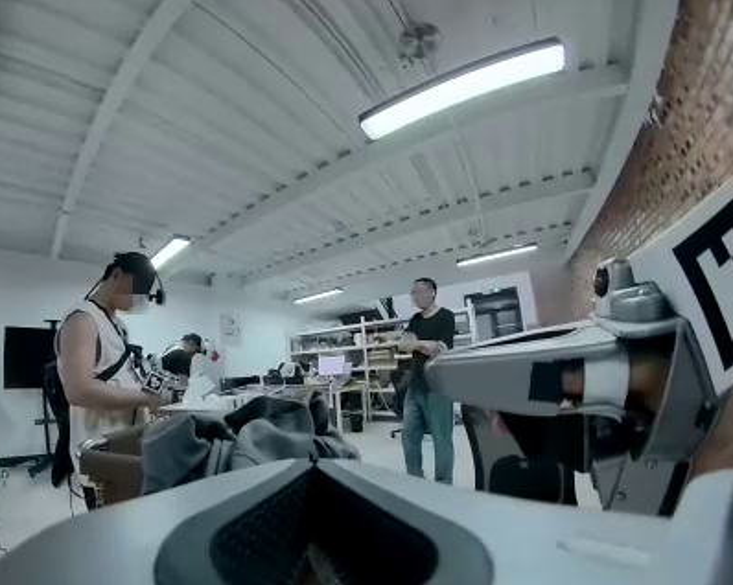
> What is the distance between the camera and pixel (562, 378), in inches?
4.1in.
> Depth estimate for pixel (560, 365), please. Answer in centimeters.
10.7cm.
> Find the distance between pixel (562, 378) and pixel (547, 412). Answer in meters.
0.016m.
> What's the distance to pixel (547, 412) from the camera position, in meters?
0.107m.
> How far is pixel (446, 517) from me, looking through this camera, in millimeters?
60mm.
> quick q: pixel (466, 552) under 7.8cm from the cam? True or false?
True.
